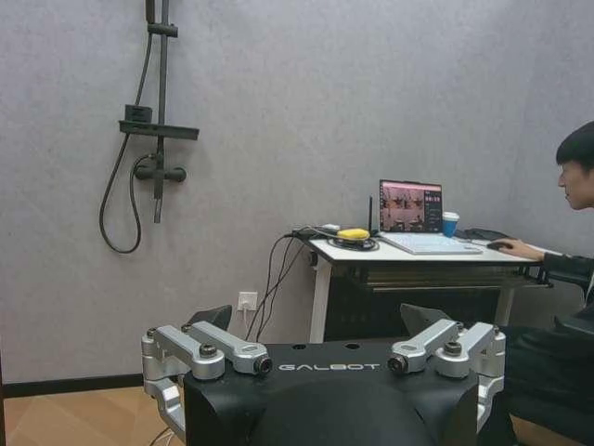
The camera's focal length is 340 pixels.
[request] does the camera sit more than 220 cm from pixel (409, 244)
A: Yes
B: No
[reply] B
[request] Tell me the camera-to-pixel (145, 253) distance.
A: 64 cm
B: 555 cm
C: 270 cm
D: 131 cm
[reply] D
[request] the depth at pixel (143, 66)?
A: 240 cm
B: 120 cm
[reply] B
